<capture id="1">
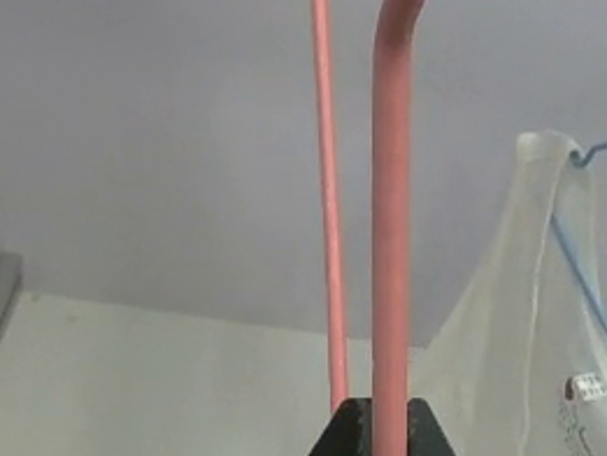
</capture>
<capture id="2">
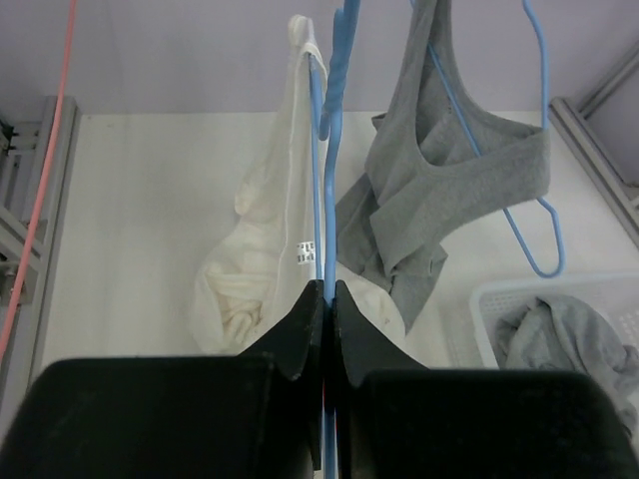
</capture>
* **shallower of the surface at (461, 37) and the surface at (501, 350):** The surface at (501, 350).
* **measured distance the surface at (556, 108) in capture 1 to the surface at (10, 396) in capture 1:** 19.2 inches.
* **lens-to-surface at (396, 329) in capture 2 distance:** 21.2 inches.
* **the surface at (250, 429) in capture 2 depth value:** 1.3 inches.
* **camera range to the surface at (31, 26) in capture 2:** 21.1 inches.
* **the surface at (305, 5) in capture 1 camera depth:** 26.3 inches.
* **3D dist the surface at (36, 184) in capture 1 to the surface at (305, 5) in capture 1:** 10.6 inches.
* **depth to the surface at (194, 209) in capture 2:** 24.5 inches.
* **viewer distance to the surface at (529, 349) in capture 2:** 20.1 inches.
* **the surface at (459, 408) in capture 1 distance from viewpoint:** 24.2 inches.
